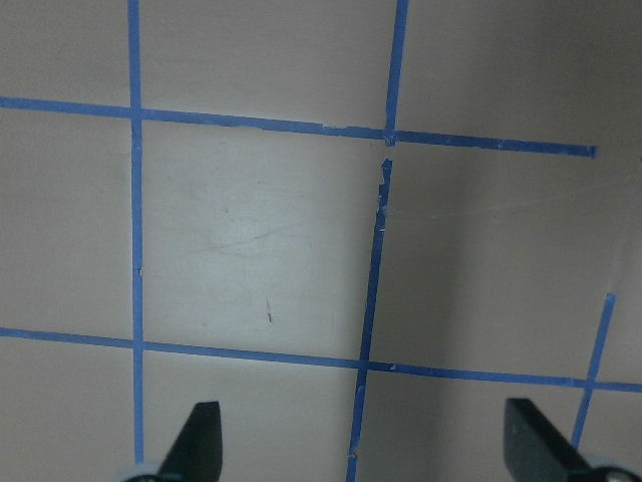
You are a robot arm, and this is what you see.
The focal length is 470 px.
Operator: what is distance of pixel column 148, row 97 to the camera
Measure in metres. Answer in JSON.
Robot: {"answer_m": 0.431}
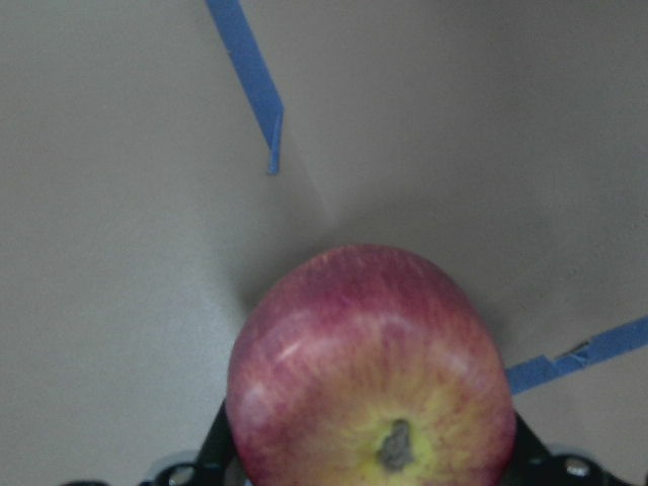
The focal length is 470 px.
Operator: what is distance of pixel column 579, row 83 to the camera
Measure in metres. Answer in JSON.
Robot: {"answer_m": 0.149}
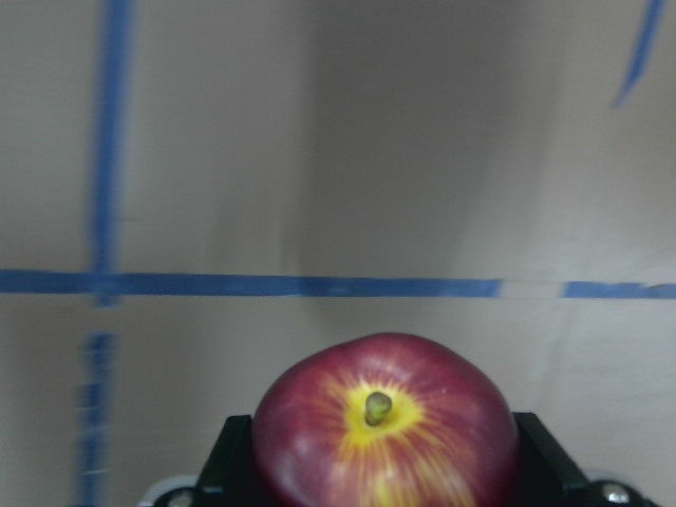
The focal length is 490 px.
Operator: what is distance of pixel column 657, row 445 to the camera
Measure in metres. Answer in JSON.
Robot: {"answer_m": 0.339}
